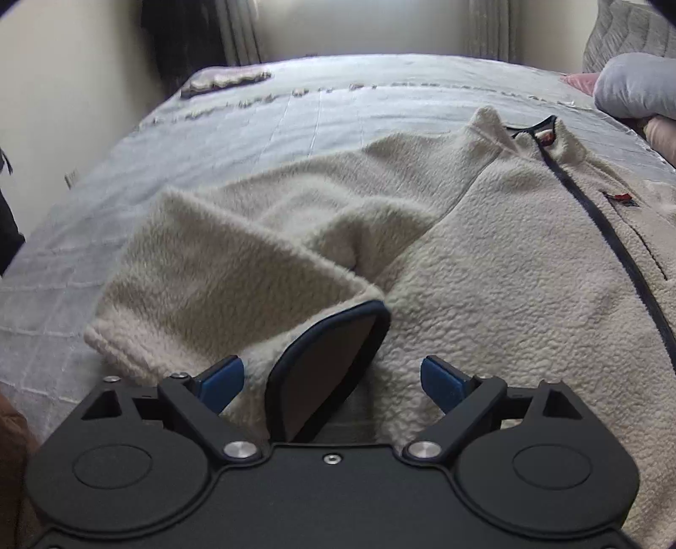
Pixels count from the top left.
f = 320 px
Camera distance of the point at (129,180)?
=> ~42 cm
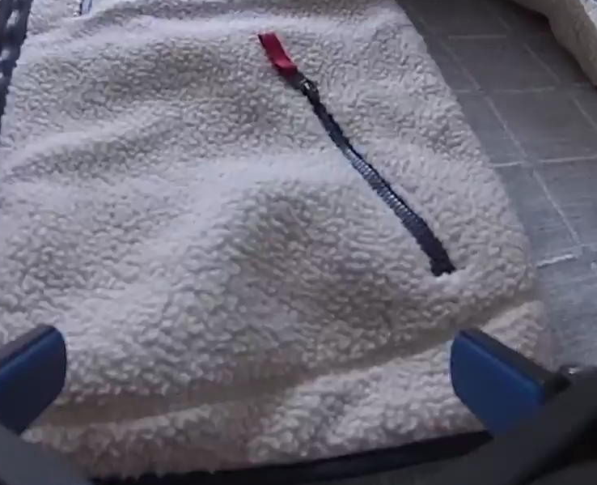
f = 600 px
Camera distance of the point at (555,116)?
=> ~37 cm
